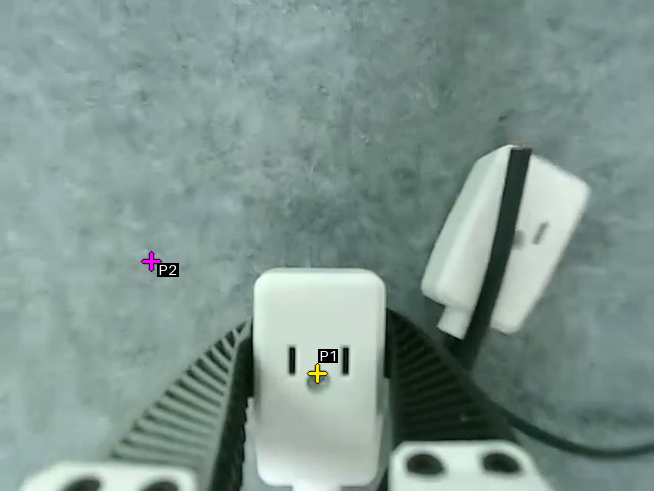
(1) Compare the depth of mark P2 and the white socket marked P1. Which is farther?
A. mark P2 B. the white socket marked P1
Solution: A. mark P2
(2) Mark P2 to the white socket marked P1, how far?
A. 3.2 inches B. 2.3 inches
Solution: A. 3.2 inches
